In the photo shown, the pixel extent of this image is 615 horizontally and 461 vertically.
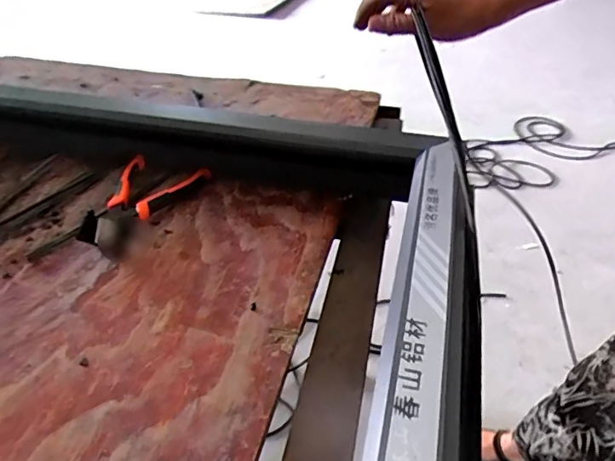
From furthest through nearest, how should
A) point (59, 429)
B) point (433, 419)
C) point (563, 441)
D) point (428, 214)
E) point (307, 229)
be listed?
point (563, 441), point (307, 229), point (428, 214), point (59, 429), point (433, 419)

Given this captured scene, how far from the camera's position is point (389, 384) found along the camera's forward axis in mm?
276

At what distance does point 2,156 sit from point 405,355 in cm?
56.6

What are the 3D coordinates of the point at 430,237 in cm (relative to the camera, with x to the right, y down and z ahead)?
(9.7, 0.6, 37.7)

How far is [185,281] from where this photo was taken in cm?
45.4

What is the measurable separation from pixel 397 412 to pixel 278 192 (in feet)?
1.150

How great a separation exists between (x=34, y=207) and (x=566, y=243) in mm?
1671

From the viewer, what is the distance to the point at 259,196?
1.846ft

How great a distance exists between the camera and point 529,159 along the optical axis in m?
2.013

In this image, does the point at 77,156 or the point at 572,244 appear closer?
the point at 77,156

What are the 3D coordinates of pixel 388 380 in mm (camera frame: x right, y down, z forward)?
(47, 87, 278)

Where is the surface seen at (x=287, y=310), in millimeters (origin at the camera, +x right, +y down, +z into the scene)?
(-18, 70, 423)

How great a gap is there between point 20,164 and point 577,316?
1.581m

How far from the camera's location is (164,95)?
2.602ft

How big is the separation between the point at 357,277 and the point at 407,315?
171 mm

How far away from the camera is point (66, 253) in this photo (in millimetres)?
482

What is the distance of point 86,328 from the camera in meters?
0.409

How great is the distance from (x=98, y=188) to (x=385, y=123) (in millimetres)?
416

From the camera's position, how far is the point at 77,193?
559 millimetres

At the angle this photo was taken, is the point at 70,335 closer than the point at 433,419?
No

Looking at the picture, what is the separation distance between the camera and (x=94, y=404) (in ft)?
1.159

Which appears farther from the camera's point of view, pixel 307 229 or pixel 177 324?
pixel 307 229

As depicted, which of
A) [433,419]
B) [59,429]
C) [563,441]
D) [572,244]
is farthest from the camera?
[572,244]
